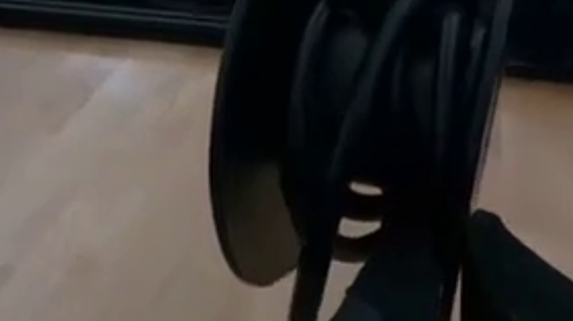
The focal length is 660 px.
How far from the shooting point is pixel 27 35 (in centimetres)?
60.7

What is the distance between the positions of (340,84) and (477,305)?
0.048 metres

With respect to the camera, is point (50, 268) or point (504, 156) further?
point (504, 156)

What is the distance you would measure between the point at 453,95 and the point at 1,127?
0.450m

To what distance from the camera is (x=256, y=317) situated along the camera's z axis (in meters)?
0.346

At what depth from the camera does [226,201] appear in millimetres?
109

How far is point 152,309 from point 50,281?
0.200 ft

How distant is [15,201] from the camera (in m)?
0.429

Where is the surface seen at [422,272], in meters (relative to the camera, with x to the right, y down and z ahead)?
(0.017, 0.014, 0.080)

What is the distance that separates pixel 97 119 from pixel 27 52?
13.1 cm

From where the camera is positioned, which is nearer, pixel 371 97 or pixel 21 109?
pixel 371 97

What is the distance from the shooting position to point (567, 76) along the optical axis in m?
0.508

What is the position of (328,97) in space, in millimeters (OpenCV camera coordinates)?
(8, -11, 116)

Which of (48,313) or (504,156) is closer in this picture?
(48,313)

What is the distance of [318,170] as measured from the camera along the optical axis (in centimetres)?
11.4

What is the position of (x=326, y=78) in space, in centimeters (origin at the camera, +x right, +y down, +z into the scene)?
(0.7, -1.5, 11.7)

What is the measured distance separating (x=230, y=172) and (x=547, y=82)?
46.6cm

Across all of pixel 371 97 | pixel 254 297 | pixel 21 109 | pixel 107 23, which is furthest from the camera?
pixel 107 23

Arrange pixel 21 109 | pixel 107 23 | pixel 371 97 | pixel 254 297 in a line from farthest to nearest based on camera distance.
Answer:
1. pixel 107 23
2. pixel 21 109
3. pixel 254 297
4. pixel 371 97

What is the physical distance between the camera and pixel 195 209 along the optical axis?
41.5 cm

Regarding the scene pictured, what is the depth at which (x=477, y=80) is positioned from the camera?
10.6 centimetres

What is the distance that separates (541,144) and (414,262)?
1.323 ft

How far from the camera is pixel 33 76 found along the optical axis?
549mm
